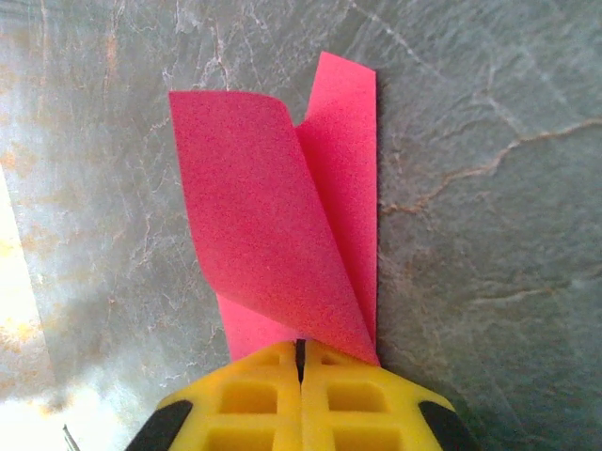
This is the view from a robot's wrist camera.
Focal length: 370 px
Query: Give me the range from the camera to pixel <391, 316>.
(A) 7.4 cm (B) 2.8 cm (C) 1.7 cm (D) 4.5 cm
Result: A
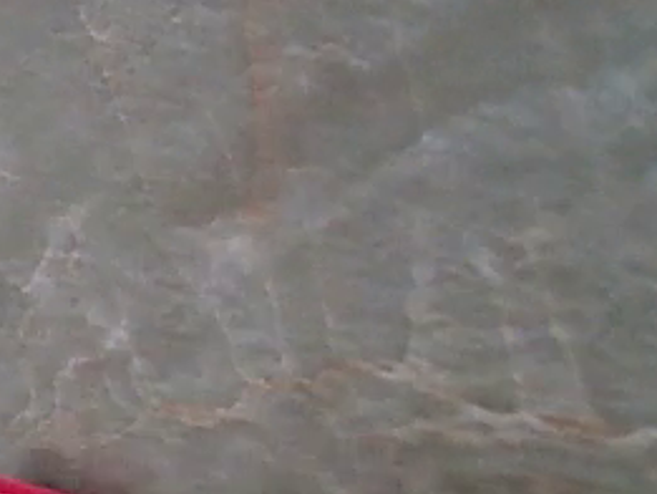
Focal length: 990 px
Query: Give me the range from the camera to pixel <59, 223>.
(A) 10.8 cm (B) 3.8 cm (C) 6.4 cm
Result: A
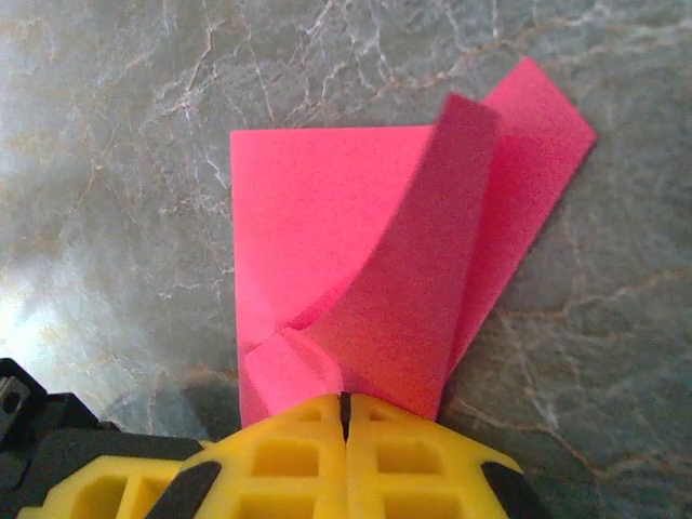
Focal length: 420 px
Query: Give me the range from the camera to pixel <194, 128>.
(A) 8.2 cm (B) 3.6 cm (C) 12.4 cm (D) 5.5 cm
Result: C
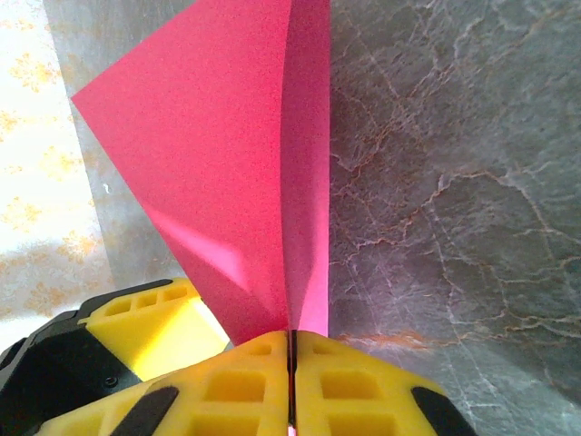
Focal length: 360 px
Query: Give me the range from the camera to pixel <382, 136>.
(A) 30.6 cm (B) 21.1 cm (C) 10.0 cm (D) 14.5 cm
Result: C
